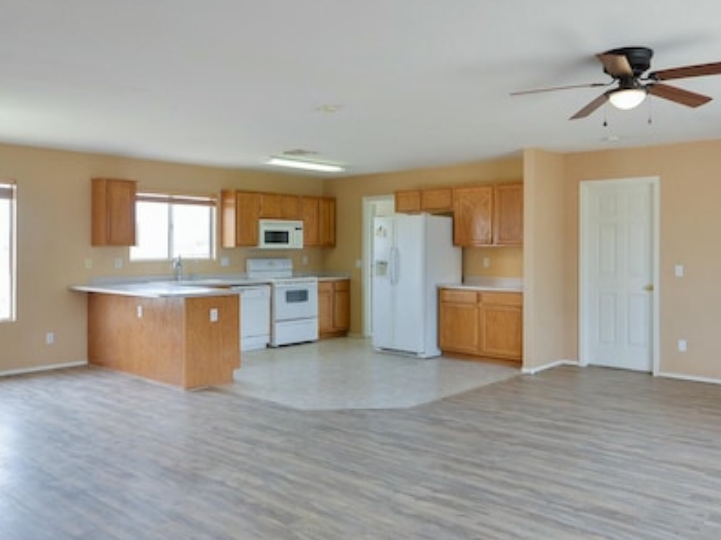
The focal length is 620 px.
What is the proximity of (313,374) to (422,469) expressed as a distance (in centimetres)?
295

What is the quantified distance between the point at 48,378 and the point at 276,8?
17.2 ft

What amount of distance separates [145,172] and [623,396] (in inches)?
238

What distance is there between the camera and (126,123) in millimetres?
5509

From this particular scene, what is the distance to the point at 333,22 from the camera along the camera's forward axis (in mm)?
3044

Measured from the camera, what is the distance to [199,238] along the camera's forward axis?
28.2ft

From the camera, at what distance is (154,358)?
648 cm

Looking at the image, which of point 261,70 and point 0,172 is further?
point 0,172

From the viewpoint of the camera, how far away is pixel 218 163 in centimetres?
817

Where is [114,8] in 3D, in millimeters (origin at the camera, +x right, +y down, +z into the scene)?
(-1137, -1217, 2907)

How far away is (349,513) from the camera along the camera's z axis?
327cm

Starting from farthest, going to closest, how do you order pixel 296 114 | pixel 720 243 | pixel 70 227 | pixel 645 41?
pixel 70 227
pixel 720 243
pixel 296 114
pixel 645 41

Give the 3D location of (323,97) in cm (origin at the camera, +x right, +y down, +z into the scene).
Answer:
(-26, -128, 457)

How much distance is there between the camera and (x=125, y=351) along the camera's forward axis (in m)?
6.91

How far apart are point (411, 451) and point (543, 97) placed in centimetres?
268

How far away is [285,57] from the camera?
11.9 ft

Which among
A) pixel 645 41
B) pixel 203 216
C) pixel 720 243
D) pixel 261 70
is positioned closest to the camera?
pixel 645 41

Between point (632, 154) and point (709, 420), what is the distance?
305 cm

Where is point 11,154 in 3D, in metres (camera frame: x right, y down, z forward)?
(-3.66, -1.23, 6.74)

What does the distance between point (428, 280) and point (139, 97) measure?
421 centimetres

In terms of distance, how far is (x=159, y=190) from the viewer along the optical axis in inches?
314

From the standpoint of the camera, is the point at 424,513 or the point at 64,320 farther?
the point at 64,320
